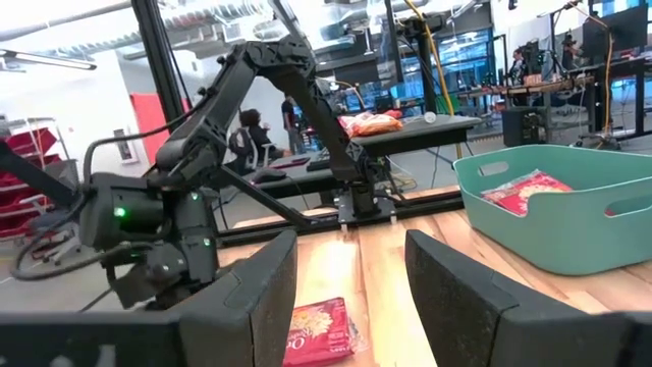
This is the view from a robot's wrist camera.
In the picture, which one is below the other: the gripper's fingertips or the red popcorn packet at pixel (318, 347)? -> the red popcorn packet at pixel (318, 347)
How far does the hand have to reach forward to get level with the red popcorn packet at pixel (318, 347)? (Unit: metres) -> 0.187 metres
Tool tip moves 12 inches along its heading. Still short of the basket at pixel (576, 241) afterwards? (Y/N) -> N
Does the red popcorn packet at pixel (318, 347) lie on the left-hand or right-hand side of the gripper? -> left
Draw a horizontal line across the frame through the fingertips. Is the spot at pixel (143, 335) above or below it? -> below
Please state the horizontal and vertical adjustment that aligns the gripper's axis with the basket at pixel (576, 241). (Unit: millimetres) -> right: 289 millimetres and down: 143 millimetres
